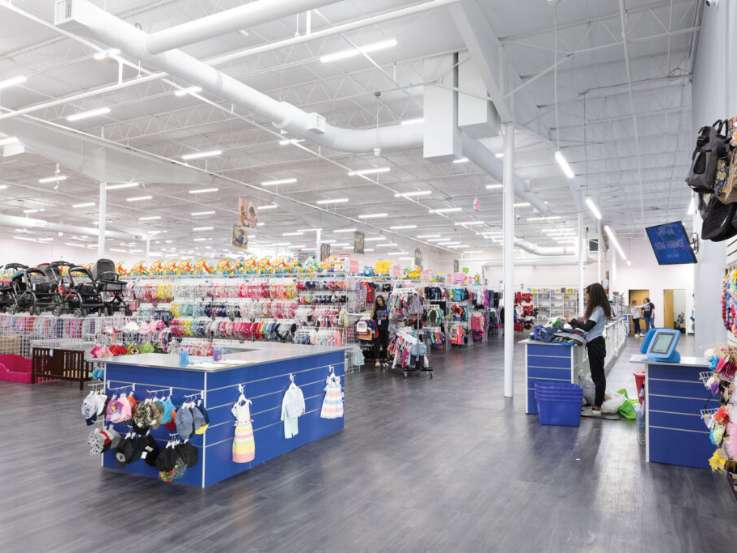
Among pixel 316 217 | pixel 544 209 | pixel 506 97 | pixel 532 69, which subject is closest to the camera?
pixel 506 97

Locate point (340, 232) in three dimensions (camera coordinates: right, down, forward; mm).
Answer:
(-1670, -2560, 29533)

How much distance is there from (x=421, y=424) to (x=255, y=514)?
3.07 metres

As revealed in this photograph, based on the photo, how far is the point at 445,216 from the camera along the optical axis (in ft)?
79.6

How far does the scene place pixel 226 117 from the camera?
1314 cm

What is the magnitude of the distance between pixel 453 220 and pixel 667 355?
21293 mm

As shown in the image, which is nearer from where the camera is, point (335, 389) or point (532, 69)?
point (335, 389)

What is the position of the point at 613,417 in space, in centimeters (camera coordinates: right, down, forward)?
(317, 182, 660)

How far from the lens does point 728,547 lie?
127 inches

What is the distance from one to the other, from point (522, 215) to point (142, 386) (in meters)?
21.8

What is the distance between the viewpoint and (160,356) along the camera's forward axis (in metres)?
4.73

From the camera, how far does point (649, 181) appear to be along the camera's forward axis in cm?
1838

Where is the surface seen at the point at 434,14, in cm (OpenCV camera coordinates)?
(110, -441, 852)

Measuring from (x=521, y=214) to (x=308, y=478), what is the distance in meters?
21.0

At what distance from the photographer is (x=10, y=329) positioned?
10.5 metres

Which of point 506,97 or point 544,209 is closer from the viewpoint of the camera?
point 506,97

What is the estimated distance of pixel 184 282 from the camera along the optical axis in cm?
1131

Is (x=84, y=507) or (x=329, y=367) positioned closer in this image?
(x=84, y=507)

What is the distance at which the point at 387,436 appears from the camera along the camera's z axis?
5682 mm

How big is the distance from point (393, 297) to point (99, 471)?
7524mm

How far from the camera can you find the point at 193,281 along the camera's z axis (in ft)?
37.1

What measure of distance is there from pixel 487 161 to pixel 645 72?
3.58 meters

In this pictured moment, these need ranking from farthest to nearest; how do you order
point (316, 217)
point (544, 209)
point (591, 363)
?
point (316, 217) → point (544, 209) → point (591, 363)
